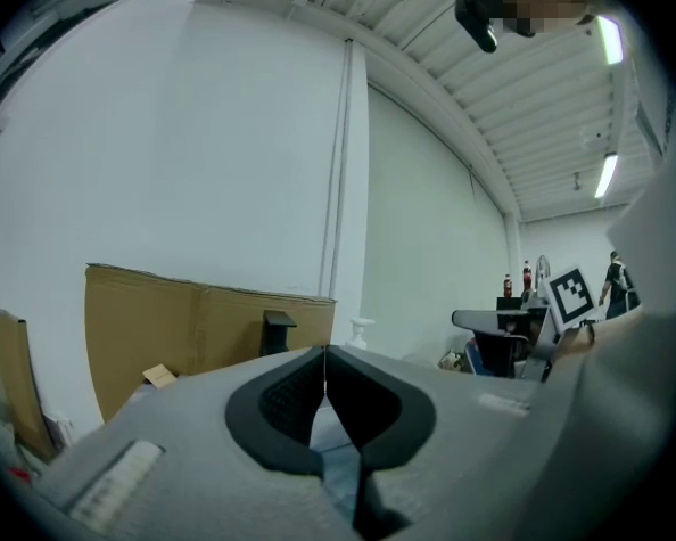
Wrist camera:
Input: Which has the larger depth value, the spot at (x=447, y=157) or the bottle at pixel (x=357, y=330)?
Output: The spot at (x=447, y=157).
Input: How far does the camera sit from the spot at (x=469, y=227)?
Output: Approx. 144 centimetres.
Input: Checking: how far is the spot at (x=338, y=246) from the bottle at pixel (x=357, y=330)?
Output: Approx. 23 centimetres.
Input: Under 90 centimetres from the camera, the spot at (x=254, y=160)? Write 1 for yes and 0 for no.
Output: 1
